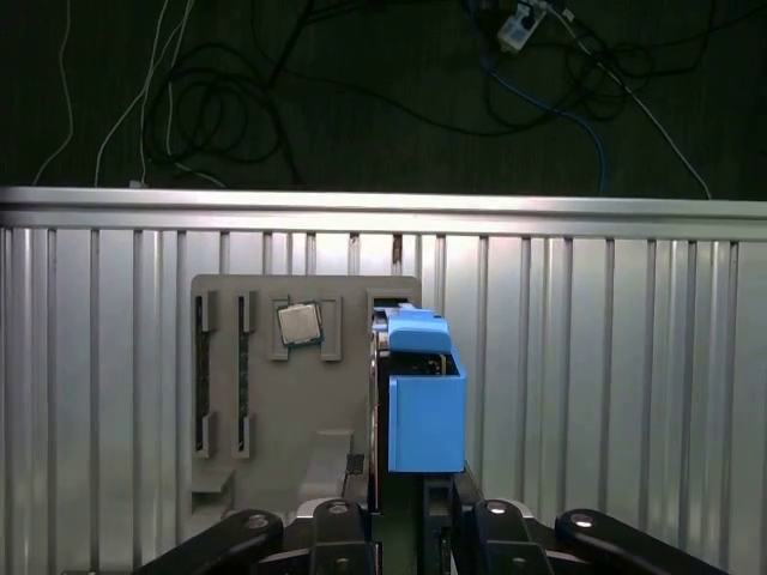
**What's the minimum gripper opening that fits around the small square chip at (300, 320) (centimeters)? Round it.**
It measures about 4 cm.

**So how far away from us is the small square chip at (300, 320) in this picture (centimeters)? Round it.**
Roughly 42 cm.

